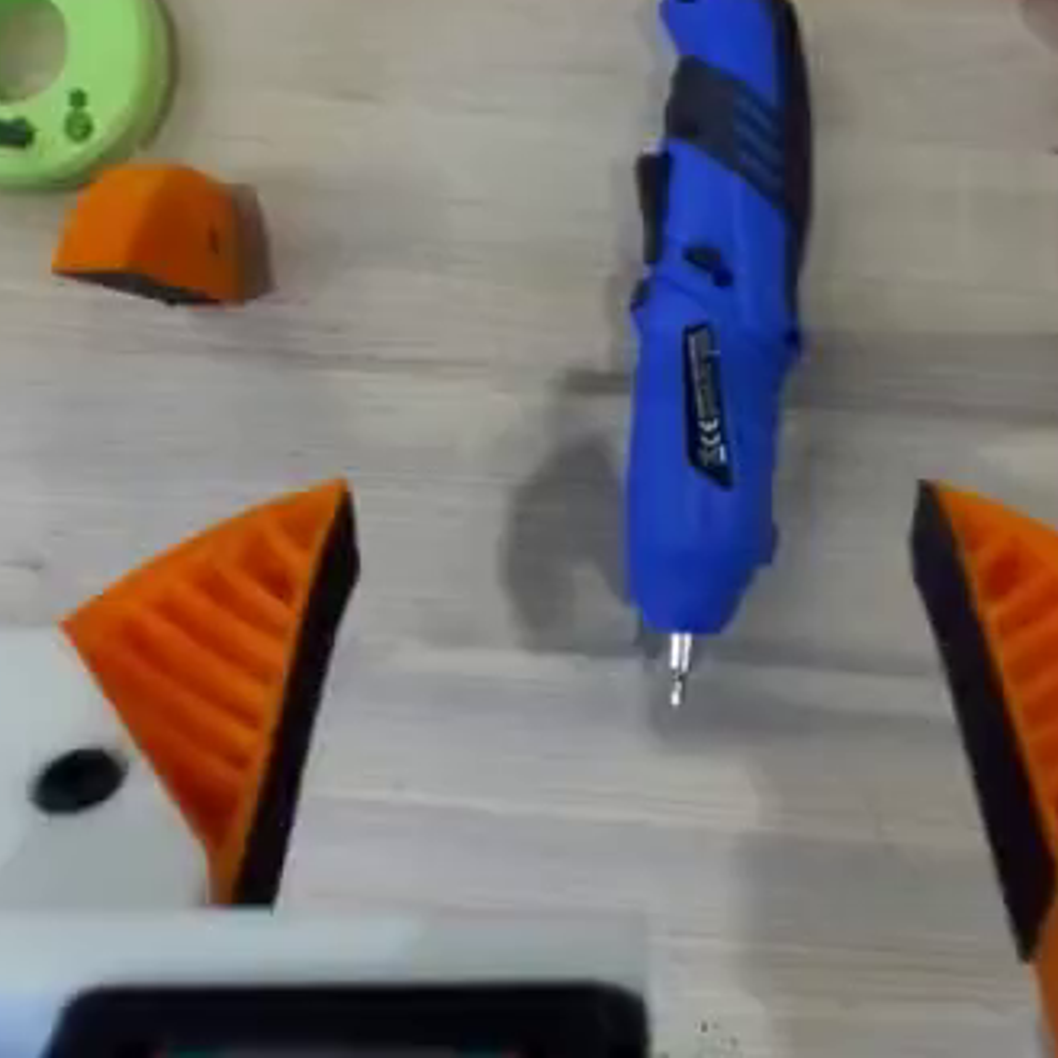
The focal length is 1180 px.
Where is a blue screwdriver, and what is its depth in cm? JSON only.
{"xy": [728, 168], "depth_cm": 35.7}
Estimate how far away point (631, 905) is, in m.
0.405
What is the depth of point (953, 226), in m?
0.394
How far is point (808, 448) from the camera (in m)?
0.398
